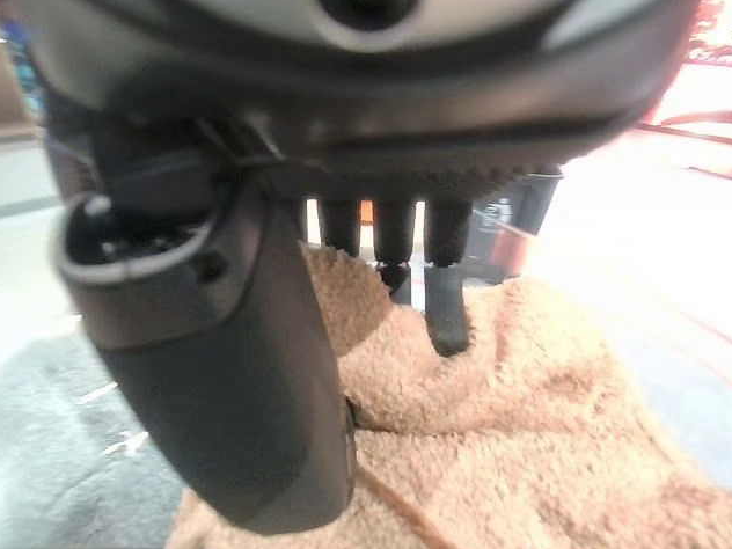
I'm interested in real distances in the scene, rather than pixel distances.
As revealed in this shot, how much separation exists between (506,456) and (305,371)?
6.2 cm

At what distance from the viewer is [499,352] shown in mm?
95

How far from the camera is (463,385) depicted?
0.089m

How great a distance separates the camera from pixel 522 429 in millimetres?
92

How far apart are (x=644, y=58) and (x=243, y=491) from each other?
0.089 m

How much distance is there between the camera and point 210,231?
45 millimetres

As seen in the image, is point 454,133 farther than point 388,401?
No

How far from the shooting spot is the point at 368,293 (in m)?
0.093

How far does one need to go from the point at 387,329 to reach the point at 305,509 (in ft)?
0.143

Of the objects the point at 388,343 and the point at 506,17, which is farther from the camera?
the point at 388,343

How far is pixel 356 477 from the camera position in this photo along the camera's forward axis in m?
0.087

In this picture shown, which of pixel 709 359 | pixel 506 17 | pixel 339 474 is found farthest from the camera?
pixel 709 359

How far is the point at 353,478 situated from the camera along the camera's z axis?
84mm

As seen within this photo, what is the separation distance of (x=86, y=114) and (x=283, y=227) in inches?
1.12

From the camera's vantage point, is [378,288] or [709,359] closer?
[378,288]

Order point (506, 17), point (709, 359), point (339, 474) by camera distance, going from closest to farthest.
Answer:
point (506, 17) < point (339, 474) < point (709, 359)

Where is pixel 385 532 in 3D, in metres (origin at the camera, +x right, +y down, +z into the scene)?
(0.005, 0.065, 0.086)

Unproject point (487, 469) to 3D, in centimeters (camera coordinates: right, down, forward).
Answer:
(3.0, 4.9, 8.7)

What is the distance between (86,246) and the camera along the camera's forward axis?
4.5cm

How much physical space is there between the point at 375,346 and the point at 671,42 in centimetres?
7.5

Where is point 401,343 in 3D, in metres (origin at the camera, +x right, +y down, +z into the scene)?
(0.009, 0.018, 0.091)

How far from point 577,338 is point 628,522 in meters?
0.045

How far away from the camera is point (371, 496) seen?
0.088m
